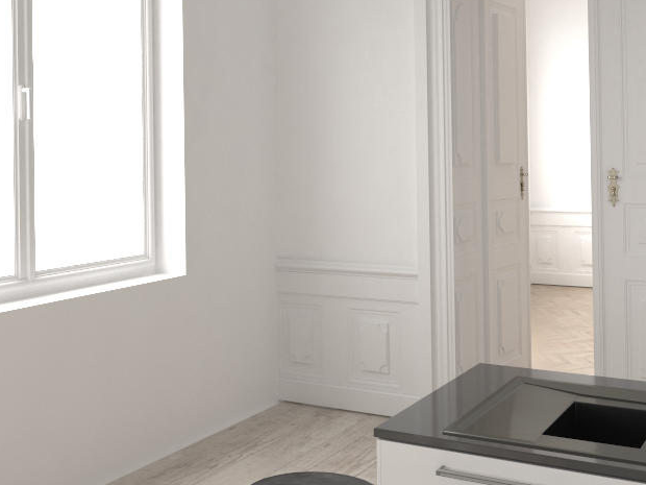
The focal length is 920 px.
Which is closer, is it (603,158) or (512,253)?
(603,158)

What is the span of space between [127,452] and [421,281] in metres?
1.71

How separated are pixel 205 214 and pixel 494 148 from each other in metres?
1.80

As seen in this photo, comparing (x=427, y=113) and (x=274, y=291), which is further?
(x=274, y=291)

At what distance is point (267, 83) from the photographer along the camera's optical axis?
16.9ft

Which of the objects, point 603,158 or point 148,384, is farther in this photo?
point 603,158

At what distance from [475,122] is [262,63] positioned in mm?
1248

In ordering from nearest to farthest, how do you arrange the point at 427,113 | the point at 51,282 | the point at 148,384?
the point at 51,282 < the point at 148,384 < the point at 427,113

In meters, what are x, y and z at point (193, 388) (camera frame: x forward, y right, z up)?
(4.64, -0.65, -0.72)

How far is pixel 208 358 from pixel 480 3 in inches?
98.3

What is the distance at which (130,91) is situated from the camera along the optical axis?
449 centimetres

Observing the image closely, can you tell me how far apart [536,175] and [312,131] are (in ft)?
17.2

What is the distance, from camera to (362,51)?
16.3 ft

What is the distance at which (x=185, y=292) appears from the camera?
179 inches

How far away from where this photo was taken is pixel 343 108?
505 cm

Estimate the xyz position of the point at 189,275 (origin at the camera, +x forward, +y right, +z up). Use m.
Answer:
(4.57, -0.66, -0.16)

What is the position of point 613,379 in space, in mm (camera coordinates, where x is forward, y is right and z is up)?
(2226, 666, -309)

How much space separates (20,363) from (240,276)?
62.7 inches

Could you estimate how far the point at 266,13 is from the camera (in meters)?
5.11

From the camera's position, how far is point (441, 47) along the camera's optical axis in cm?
474

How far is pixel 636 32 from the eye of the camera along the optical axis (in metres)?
4.84

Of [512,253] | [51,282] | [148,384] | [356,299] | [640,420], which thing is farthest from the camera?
[512,253]

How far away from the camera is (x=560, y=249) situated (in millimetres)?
9816
